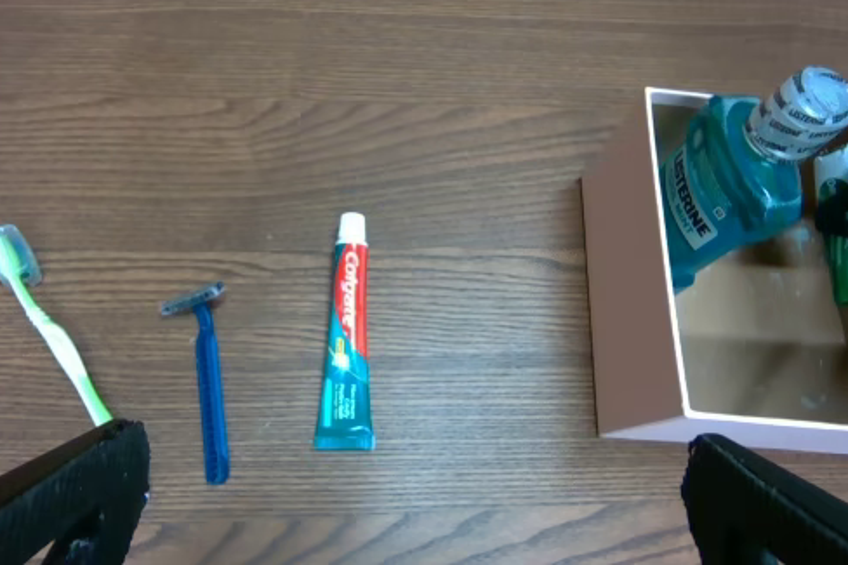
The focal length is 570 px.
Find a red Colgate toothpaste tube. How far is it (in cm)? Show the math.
Position in the image: (344, 428)
Endpoints: (344, 214), (344, 449)
Apparent size = 449 - 214 = 235 px
Physical size ≈ 14.3 cm
Distance = focal length · physical size / apparent size = 570 · 14.3 / 235 = 34.7 cm
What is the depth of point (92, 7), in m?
0.434
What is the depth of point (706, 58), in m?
0.475
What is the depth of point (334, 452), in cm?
32.7
